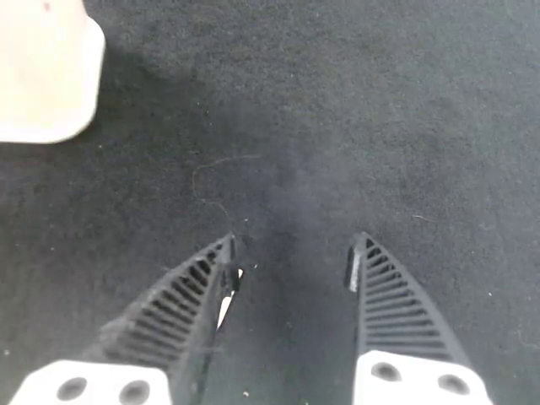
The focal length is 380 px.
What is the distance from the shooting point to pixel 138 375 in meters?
0.079

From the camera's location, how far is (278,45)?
0.190m

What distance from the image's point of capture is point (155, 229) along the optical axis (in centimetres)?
15.8

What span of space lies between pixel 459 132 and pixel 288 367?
13.6cm

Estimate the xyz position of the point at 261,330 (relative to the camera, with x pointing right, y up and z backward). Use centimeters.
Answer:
(-0.1, -5.3, -15.2)

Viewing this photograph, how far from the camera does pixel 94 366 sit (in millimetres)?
81

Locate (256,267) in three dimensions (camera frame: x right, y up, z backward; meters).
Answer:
(-0.003, -0.030, -0.159)

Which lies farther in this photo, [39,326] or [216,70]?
[216,70]

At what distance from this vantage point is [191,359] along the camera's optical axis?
0.093 m

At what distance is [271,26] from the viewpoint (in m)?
0.193

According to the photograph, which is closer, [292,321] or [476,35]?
[292,321]

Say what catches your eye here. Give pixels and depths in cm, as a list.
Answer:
- black cloth (405,126): 18.6 cm

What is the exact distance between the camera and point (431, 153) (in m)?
0.184

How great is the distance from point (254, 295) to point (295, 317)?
19 millimetres

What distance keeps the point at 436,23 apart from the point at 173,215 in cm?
17.2

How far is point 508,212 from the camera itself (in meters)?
0.180

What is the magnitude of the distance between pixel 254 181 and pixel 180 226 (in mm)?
37
